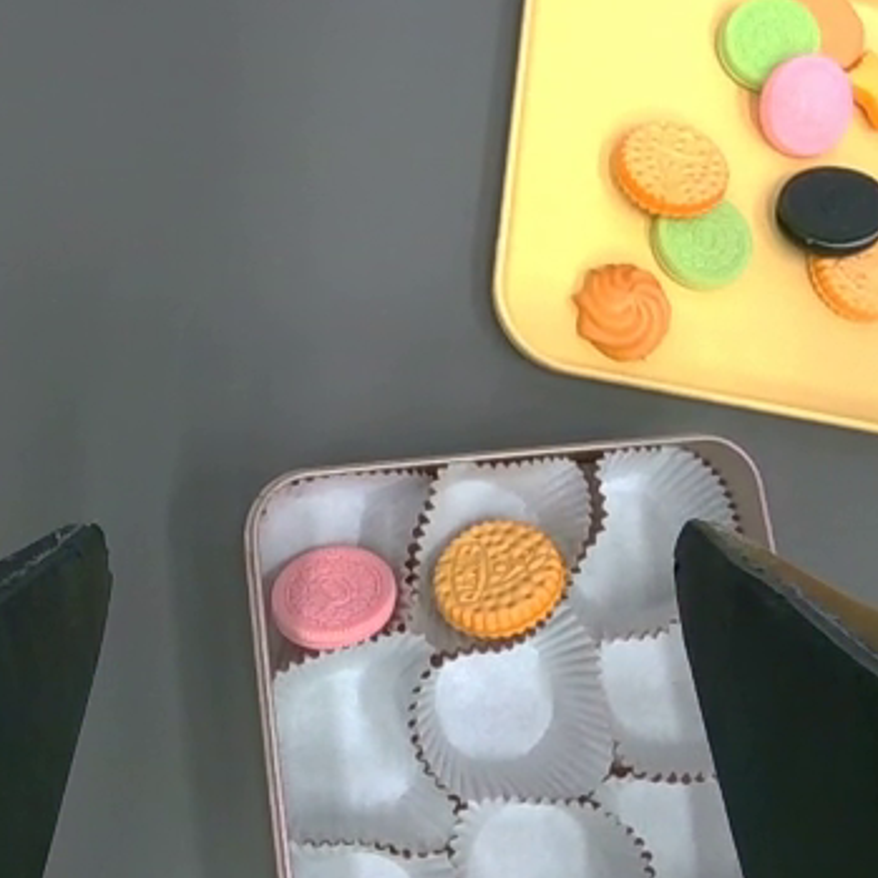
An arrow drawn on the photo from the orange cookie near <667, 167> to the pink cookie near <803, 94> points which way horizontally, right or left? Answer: right
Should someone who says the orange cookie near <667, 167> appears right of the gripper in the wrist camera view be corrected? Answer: no
